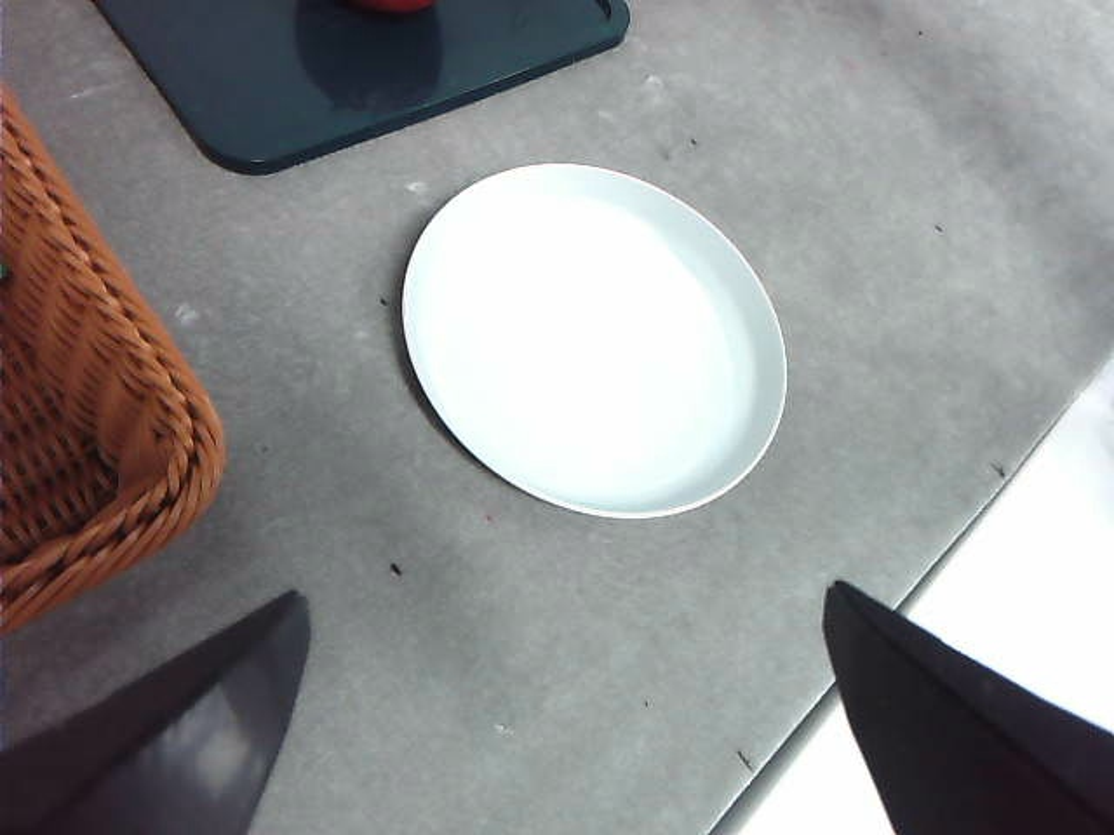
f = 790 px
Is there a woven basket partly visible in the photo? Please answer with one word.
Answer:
Yes
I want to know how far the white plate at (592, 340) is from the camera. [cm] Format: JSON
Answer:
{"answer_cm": 37.9}
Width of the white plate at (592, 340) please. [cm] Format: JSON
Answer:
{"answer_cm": 18.8}
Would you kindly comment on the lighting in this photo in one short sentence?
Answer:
The lighting is bright, with some white areas overexposed.
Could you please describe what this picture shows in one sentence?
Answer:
A round white plate sits on a grey surface between the dark fingers of a gripper, with part of an orange-brown woven basket on the left and a dark flat board holding a partly visible red object at the top.
